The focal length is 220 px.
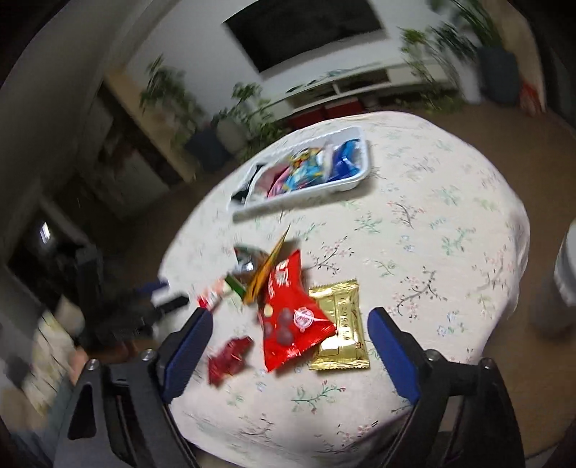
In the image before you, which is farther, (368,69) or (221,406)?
(368,69)

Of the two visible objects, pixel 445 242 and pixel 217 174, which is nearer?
pixel 445 242

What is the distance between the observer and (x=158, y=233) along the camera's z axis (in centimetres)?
232.7

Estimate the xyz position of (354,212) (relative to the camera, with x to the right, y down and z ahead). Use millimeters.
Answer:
(91, -50, 292)

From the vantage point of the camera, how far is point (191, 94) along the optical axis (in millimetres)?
1973

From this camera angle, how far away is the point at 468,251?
6.86 inches

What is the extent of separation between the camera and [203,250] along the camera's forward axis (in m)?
0.443

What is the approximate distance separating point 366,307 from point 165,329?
1.087 feet

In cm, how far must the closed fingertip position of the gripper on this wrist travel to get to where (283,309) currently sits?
8.3

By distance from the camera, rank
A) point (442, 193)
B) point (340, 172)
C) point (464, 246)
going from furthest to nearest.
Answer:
point (340, 172) > point (442, 193) > point (464, 246)

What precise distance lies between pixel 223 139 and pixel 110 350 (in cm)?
246.1

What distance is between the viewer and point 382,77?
1.394 metres

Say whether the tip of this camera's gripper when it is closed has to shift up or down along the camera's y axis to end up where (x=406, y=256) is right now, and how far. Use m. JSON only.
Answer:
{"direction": "up", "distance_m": 0.029}

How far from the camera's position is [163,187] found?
3.164 meters

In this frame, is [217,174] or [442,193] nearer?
[442,193]

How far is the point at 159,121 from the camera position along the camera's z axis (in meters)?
2.311

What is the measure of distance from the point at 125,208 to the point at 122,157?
1.523 meters

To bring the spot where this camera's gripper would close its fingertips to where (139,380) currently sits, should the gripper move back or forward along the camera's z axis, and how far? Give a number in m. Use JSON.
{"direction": "back", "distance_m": 0.075}

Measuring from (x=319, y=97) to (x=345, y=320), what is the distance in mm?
2211

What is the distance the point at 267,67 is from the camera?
5.350 ft

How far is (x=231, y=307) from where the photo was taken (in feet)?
0.958

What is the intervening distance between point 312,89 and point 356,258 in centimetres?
212.3

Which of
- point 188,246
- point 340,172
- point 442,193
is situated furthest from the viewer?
point 188,246

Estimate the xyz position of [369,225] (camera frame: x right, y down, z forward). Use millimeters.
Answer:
(102, -30, 265)

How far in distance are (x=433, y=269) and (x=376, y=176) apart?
18.6cm

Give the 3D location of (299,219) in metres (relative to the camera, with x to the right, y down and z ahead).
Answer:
(0.017, -0.046, 0.341)

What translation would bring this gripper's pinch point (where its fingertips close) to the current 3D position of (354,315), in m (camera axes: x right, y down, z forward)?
(0.061, 0.026, 0.068)
